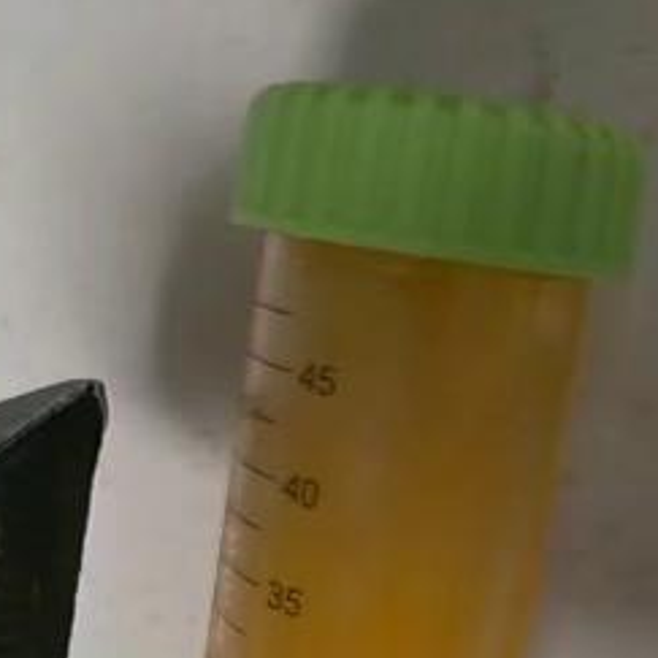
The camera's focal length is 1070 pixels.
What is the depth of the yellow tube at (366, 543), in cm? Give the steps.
True size: about 2.8 cm
Endpoints: (222, 528), (542, 562)
Size in the image = sqrt((542 - 222)^2 + (562 - 528)^2) = 322 px
Distance = focal length * true size / size in the image = 1070 * 2.8 / 322 = 9.3 cm
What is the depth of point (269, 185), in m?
0.086
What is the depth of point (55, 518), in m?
0.090
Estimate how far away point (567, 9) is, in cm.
10.3
